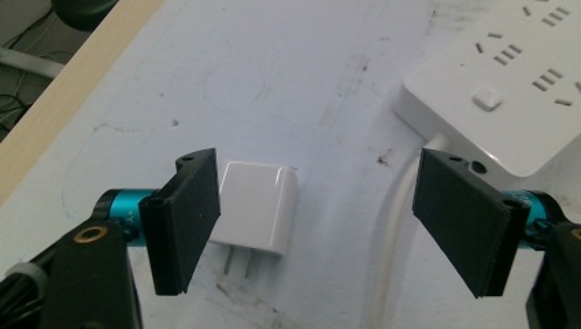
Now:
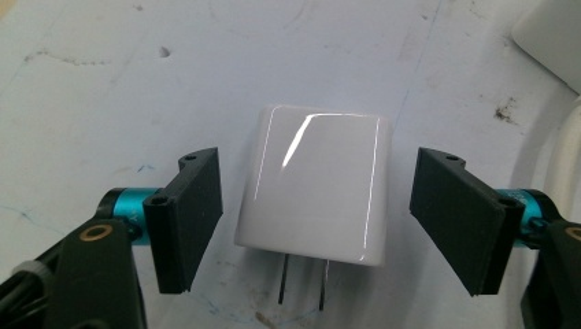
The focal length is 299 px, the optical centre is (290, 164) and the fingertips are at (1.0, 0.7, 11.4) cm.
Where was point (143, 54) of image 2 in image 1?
[162, 124]
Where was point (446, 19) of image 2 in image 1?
[353, 96]
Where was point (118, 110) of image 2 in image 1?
[145, 160]
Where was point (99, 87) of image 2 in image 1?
[135, 146]
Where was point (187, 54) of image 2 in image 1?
[188, 123]
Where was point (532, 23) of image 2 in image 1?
[404, 97]
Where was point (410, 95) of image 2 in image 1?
[324, 148]
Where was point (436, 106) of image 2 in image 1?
[340, 155]
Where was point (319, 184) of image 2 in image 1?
[247, 206]
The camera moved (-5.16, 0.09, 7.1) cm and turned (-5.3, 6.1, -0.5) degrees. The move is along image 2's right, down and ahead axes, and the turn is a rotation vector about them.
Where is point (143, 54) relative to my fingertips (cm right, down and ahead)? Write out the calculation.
Match in image 1: (162, 124)
Lens distortion: small
Corrected for the turn = (162, 124) rotated by (5.3, -6.1, 0.5) degrees = (120, 91)
Disparity in y = 91 - 54 = 37 px
Pixels from centre = 91 - 164 = -73 px
Depth = (focal length * move down - pixels from centre * move ahead) / disparity = (299 * 0.09 - (-73) * 7.1) / 37 = (26.91 - (-518.3)) / 37 = 545.21 / 37 = 14.7 cm
Right of the camera = (x - centre x) * depth / focal length = (143 - 290) * 14.7 / 299 = -7.2 cm
Down from the camera = (y - centre y) * depth / focal length = (54 - 164) * 14.7 / 299 = -5.4 cm
Offset = (right, down, depth) - fingertips = (-7.2, -5.4, 14.7) - (1.0, 0.7, 11.4) = (-8.2, -6.1, 3.3) cm
Would closing now pinch that exact spot? no
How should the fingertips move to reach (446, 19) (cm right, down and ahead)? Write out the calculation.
Match in image 1: (353, 96)
Lens distortion: small
Corrected for the turn = (353, 96) rotated by (5.3, -6.1, 0.5) degrees = (322, 68)
Disparity in x = 322 - 446 = -124 px
Pixels from centre = 322 - 290 = 32 px
Depth = (focal length * move right - pixels from centre * move ahead) / disparity = (299 * (-5.16) - 32 * 7.1) / (-124) = (-1542.84 - 227.2) / (-124) = -1770.04 / (-124) = 14.3 cm
Right of the camera = (x - centre x) * depth / focal length = (446 - 290) * 14.3 / 299 = 7.5 cm
Down from the camera = (y - centre y) * depth / focal length = (19 - 164) * 14.3 / 299 = -6.9 cm
Offset = (right, down, depth) - fingertips = (7.5, -6.9, 14.3) - (1.0, 0.7, 11.4) = (6.5, -7.6, 2.9) cm
Would closing now pinch that exact spot? no
